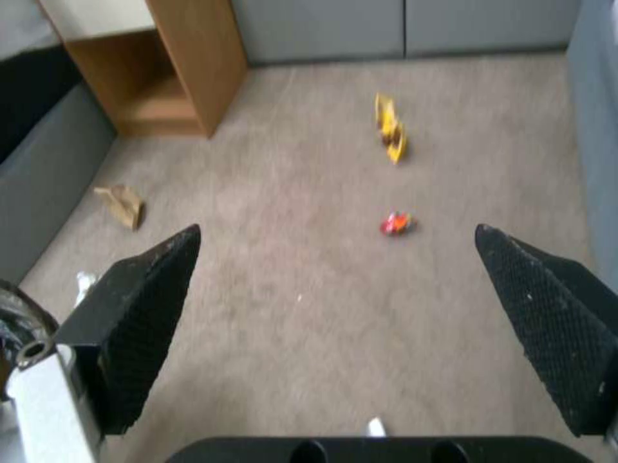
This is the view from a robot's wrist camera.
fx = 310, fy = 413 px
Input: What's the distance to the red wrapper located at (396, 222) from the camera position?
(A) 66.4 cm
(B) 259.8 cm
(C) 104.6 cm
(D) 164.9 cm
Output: (A)
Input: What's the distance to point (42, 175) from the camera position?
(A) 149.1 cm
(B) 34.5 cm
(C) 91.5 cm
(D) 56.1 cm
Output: (C)
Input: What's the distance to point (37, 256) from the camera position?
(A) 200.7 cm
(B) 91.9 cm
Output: (B)
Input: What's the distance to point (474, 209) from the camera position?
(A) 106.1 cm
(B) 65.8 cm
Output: (B)
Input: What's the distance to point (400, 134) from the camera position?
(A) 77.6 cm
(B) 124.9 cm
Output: (A)
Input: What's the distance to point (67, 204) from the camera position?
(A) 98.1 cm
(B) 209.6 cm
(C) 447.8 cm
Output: (A)
